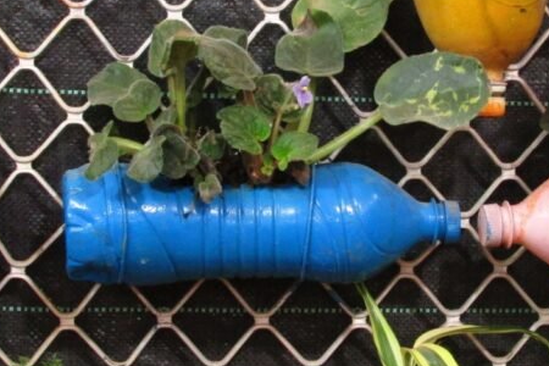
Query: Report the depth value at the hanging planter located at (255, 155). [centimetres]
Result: 99.5 centimeters.
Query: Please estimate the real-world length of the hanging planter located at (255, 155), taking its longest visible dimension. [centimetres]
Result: 25.1 centimeters.
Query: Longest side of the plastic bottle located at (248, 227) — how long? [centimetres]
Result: 22.4 centimeters.
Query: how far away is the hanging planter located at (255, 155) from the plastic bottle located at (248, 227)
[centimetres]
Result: 4.2 centimeters.
